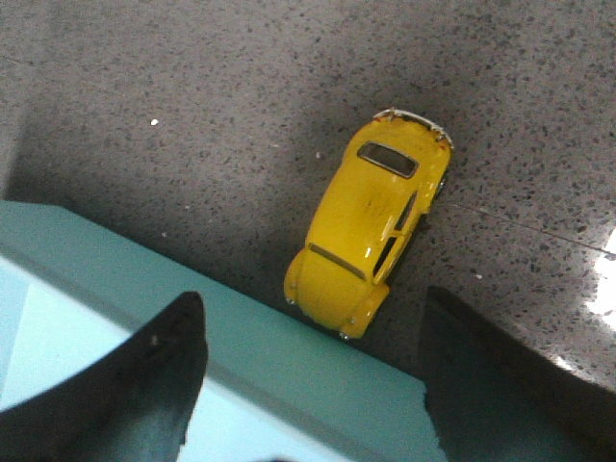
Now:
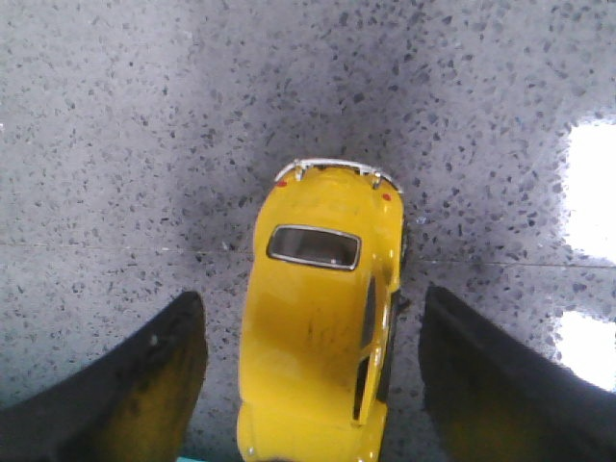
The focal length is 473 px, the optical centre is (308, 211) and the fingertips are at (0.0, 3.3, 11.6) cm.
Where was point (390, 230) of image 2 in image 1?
[436, 168]
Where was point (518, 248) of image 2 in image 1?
[514, 211]
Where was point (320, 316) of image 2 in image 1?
[378, 197]
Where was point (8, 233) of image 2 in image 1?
[168, 102]
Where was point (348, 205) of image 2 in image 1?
[417, 143]
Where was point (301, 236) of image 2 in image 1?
[382, 150]
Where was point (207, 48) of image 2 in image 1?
[358, 21]
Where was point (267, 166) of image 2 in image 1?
[367, 110]
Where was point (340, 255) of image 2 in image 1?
[402, 168]
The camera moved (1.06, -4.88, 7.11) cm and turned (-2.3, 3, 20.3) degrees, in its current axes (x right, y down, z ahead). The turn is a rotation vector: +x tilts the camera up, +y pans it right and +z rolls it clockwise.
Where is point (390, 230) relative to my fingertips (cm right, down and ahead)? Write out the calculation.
In image 1: (436, 168)
Lens distortion: small
Corrected for the turn = (436, 168) rotated by (2.3, -3, -20.3) degrees = (385, 112)
Shift in y = 112 − 230 = -118 px
Pixels from centre = 112 − 211 = -99 px
Depth = (focal length × move down − pixels from centre × move ahead) / shift = (473 × (-4.88) − (-99) × 7.11) / (-118) = (-2308.24 − (-703.89)) / (-118) = -1604.35 / (-118) = 13.6 cm
Right of the camera = (x − centre x) × depth / focal length = (390 − 308) × 13.6 / 473 = 2.4 cm
Down from the camera = (y − centre y) × depth / focal length = (230 − 211) × 13.6 / 473 = 0.5 cm
Offset = (right, down, depth) − fingertips = (2.4, 0.5, 13.6) − (0.0, 3.3, 11.6) = (2.4, -2.8, 2.0) cm
Is that point where the fingertips would close? no
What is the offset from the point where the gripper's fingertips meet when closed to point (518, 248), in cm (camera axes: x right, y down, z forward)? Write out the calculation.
In image 1: (514, 211)
Lens distortion: small
Corrected for the turn = (514, 211) rotated by (2.3, -3, -20.3) degrees = (471, 127)
Shift in y = 127 − 248 = -121 px
Pixels from centre = 127 − 211 = -84 px
Depth = (focal length × move down − pixels from centre × move ahead) / shift = (473 × (-4.88) − (-84) × 7.11) / (-121) = (-2308.24 − (-597.24)) / (-121) = -1711 / (-121) = 14.1 cm
Right of the camera = (x − centre x) × depth / focal length = (518 − 308) × 14.1 / 473 = 6.3 cm
Down from the camera = (y − centre y) × depth / focal length = (248 − 211) × 14.1 / 473 = 1.1 cm
Offset = (right, down, depth) − fingertips = (6.3, 1.1, 14.1) − (0.0, 3.3, 11.6) = (6.3, -2.2, 2.5) cm
Is that point where the fingertips would close? no
